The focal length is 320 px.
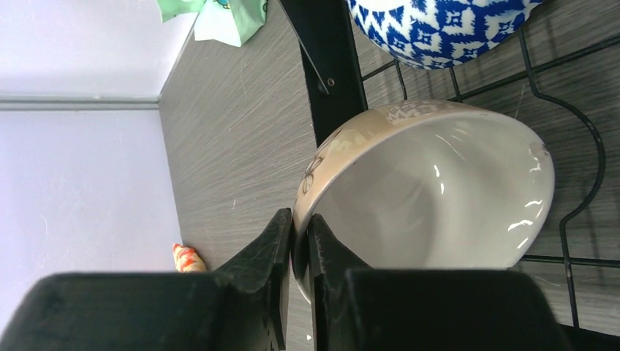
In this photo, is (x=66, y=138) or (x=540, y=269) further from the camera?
(x=66, y=138)

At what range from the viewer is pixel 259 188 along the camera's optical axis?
44.3 centimetres

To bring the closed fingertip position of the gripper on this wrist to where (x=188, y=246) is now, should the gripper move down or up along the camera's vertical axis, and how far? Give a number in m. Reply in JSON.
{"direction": "down", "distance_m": 0.154}

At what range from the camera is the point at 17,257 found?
741 millimetres

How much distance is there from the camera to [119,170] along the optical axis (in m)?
0.880

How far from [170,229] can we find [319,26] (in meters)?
0.869

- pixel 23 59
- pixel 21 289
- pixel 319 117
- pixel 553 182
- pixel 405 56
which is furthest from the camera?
pixel 21 289

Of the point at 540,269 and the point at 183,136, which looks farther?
the point at 183,136

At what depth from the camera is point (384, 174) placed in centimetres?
16.0

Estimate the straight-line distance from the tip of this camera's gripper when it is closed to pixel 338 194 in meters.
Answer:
0.023

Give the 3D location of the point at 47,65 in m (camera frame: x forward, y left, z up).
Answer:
(0.659, 0.544, 0.240)

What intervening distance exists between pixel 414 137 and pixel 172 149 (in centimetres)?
78.7

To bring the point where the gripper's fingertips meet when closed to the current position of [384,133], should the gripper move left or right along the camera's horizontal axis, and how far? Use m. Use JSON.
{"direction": "right", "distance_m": 0.031}

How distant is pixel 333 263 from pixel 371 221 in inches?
3.50

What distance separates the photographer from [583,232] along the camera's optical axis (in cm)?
15.7

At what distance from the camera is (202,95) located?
58.2cm

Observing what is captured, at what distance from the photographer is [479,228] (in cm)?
16.4

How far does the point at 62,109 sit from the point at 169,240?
45.0 centimetres

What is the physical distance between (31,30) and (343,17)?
0.612 meters

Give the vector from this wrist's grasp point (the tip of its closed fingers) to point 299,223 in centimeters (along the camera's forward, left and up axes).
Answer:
(-2.8, 0.0, 0.1)

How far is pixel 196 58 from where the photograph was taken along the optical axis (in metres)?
0.586

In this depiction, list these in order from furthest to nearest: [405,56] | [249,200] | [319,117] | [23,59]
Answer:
[23,59], [249,200], [319,117], [405,56]

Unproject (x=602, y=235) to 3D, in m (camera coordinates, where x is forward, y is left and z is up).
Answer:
(0.151, -0.143, -0.027)

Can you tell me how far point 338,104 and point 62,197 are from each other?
2.886 feet

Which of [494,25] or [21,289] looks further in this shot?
[21,289]

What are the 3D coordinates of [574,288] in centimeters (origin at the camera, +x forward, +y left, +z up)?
(16.0, -13.7, -5.6)

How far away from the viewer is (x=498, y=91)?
0.587ft
